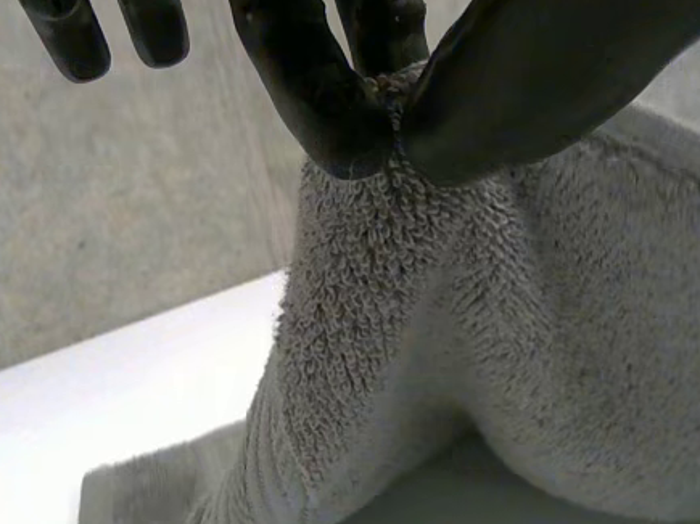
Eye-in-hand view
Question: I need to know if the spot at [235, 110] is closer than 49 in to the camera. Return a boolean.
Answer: True

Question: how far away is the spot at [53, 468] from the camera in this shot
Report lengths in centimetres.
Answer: Approximately 46.2 cm.

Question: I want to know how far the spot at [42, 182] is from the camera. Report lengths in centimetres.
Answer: Approximately 63.7 cm.

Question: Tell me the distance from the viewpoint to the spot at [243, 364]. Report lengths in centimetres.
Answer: Approximately 56.9 cm.

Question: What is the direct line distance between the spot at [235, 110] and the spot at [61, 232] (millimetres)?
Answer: Approximately 228 mm.

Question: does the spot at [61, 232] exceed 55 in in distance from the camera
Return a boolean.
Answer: False

